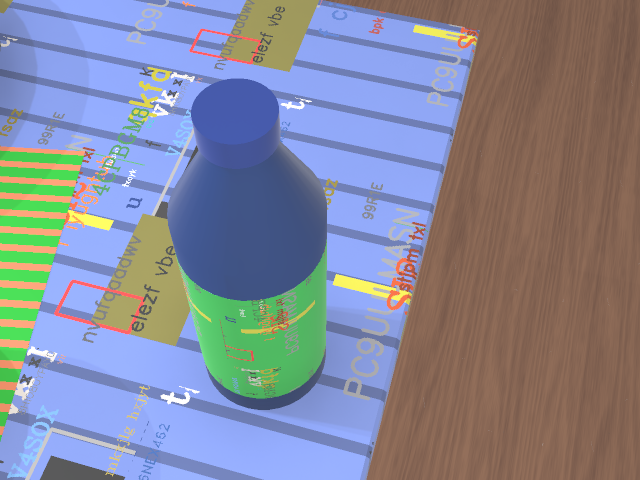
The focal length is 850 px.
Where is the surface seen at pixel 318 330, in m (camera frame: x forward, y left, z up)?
(0.392, 0.001, -0.042)

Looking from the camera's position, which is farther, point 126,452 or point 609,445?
point 609,445

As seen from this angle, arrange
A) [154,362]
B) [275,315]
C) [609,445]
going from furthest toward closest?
[609,445] → [154,362] → [275,315]

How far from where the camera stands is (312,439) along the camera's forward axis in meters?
0.420

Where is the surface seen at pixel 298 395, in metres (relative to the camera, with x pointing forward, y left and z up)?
(0.427, 0.011, -0.078)

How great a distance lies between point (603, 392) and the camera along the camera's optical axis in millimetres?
1358

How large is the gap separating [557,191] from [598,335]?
0.299 meters

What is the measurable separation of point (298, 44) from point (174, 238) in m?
0.280

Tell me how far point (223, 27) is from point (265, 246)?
1.011 ft

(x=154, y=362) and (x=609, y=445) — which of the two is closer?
(x=154, y=362)

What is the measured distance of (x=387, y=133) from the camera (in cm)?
52.9

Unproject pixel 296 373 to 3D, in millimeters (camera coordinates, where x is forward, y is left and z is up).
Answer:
(404, 11, -63)

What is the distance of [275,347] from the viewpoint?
372mm

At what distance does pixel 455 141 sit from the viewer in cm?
164.4

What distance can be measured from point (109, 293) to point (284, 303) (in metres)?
0.159

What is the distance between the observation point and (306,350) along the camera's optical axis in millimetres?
393

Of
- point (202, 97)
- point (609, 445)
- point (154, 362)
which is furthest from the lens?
point (609, 445)

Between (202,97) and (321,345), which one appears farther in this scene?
(321,345)

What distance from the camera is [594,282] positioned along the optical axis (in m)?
1.470

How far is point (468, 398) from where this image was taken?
135.2 cm

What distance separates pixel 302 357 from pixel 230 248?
0.326 ft

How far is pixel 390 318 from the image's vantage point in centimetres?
45.7
